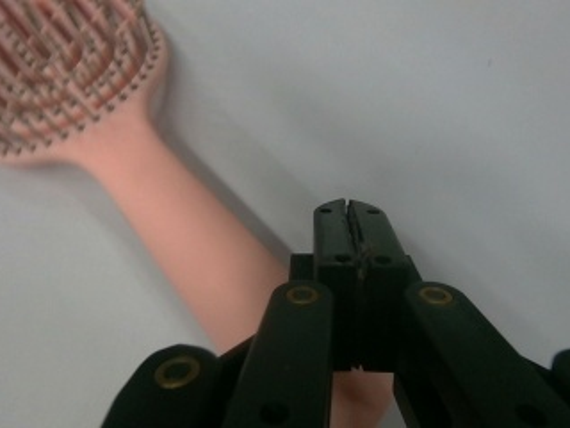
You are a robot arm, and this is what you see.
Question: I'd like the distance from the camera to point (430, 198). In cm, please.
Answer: 12.8 cm

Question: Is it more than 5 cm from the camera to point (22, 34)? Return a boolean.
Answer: true

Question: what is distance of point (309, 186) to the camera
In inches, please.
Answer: 5.1 in

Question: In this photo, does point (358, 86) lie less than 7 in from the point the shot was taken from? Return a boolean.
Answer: true

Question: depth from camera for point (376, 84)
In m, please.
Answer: 0.140 m

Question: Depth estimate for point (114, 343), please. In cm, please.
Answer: 11.4 cm

